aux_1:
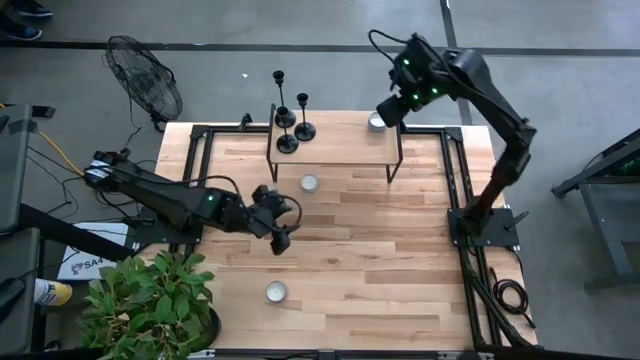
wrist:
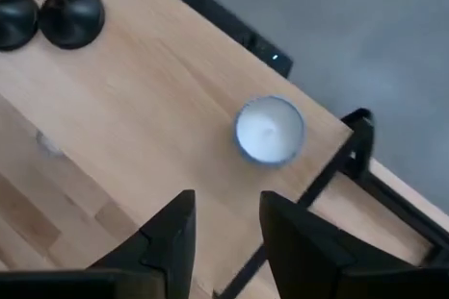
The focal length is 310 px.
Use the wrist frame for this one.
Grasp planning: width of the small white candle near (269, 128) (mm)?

59

